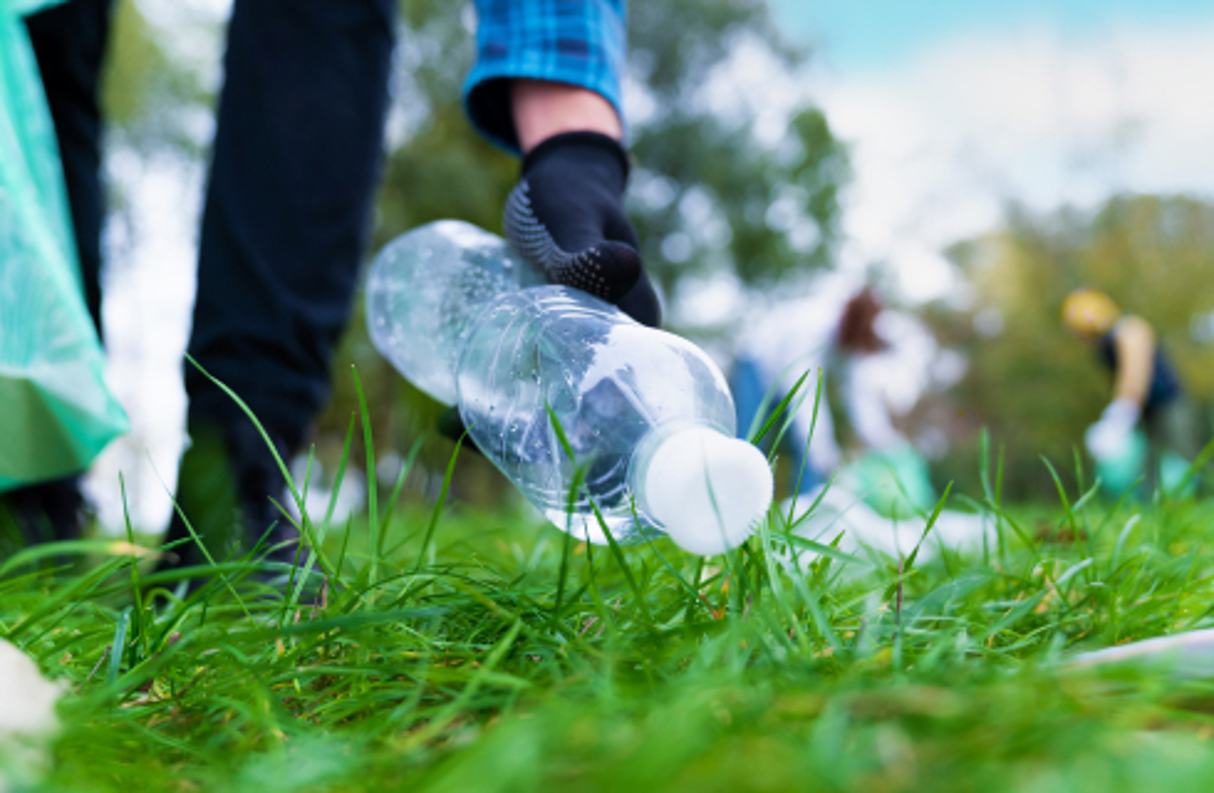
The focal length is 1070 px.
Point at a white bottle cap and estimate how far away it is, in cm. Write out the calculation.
Location: (707, 489)
Edges: (650, 462), (764, 514)
Size in pixels = sqrt((764 - 650)^2 + (514 - 462)^2) = 125 px
Real size ≈ 3.0 cm
Distance = focal length * real size / size in pixels = 1070 * 3.0 / 125 = 25.7 cm
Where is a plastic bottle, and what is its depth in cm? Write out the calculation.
Location: (571, 380)
Edges: (377, 261), (754, 524)
Size in pixels = sqrt((754 - 377)^2 + (524 - 261)^2) = 460 px
Real size ≈ 14.0 cm
Distance = focal length * real size / size in pixels = 1070 * 14.0 / 460 = 32.6 cm
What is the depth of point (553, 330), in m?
0.348
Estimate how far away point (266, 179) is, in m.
0.403
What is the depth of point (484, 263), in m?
0.468
